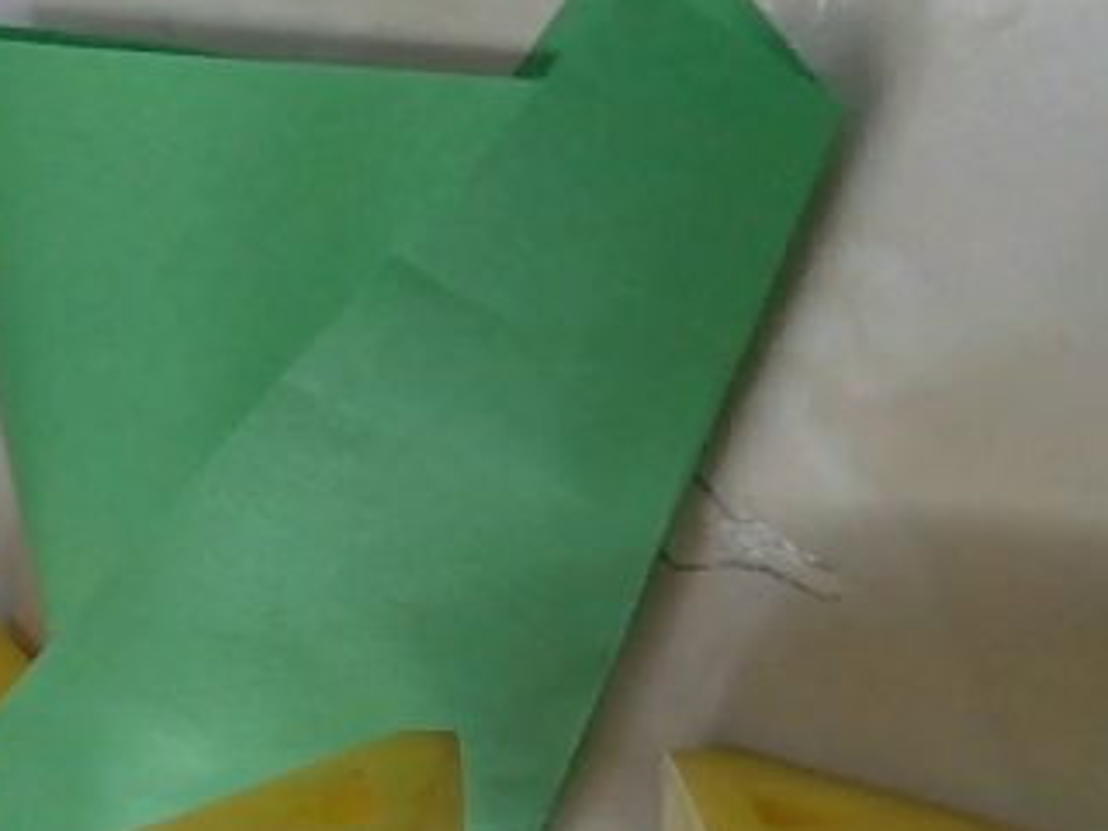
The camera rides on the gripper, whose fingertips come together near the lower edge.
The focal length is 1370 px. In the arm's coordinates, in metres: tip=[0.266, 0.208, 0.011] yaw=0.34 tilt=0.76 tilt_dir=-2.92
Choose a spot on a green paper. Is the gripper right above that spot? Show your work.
Green paper: pixel (382, 510)
Where the gripper would land: (579, 795)
Gap right in the image ≈ -0.008 m
Gap up in the image ≈ 0.023 m
Image right, in the arm's axes = (cos(yaw), sin(yaw)) = (cos(0.34), sin(0.34)) = (0.943, 0.333)
Image up, in the arm's axes = (-sin(yaw), cos(yaw)) = (-0.333, 0.943)
Move = gap right * image right + gap up * image up = -0.008 * (0.943, 0.333) + 0.023 * (-0.333, 0.943) = (-0.015, 0.019) m
New position = tip + move = (0.266, 0.208) + (-0.015, 0.019) = (0.251, 0.227) m
Distance to move = sqrt((-0.015)^2 + 0.019^2) = 0.024 m
Lined up (within 0.02 m)? 0.024 >= 0.02, so no
